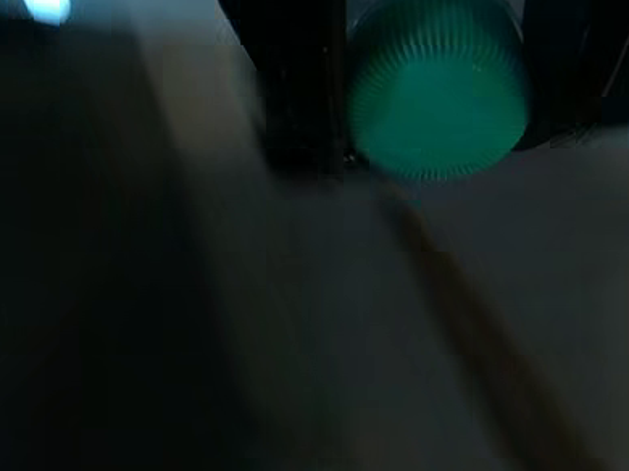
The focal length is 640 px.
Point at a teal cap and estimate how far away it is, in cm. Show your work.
Pixel: (437, 81)
Opposite edges: (345, 76), (526, 76)
Span in the image = 526 - 345 = 181 px
Physical span ≈ 2.4 cm
Depth = focal length * physical span / span in the image = 640 * 2.4 / 181 = 8.5 cm
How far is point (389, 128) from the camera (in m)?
0.088
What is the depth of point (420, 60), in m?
0.082
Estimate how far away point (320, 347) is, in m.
0.887
